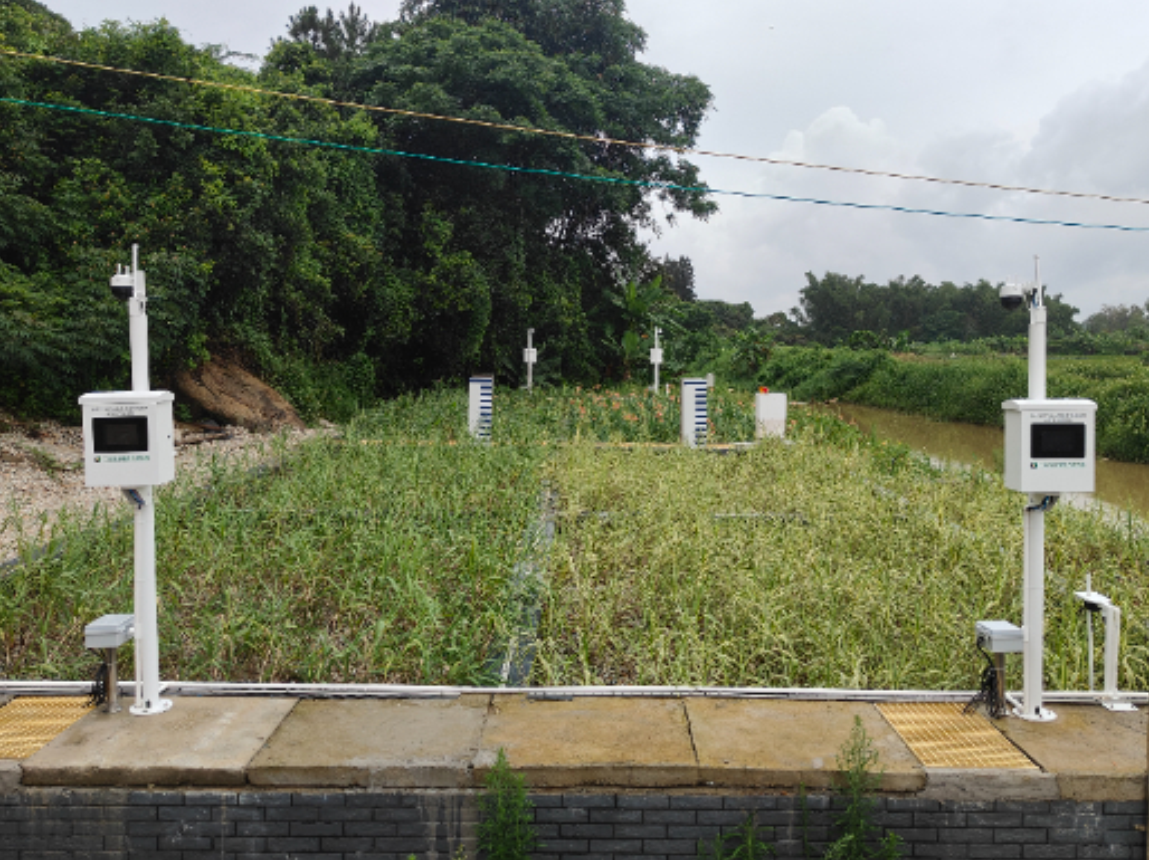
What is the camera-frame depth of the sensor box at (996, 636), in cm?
269.3
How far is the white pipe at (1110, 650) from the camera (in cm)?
277.3
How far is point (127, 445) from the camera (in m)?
2.670
